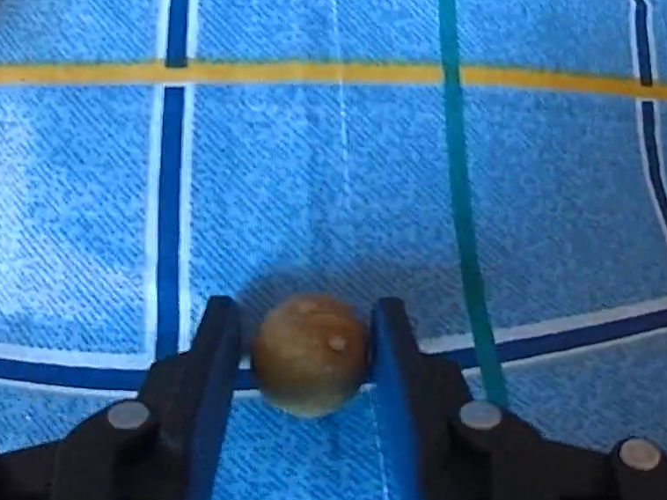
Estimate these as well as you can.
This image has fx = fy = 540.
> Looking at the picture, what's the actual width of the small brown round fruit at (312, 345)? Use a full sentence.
The physical width of the small brown round fruit at (312, 345) comes out to 2.4 cm.
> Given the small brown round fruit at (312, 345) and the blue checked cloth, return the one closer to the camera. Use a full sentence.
Between the small brown round fruit at (312, 345) and the blue checked cloth, the one more in the foreground is the small brown round fruit.
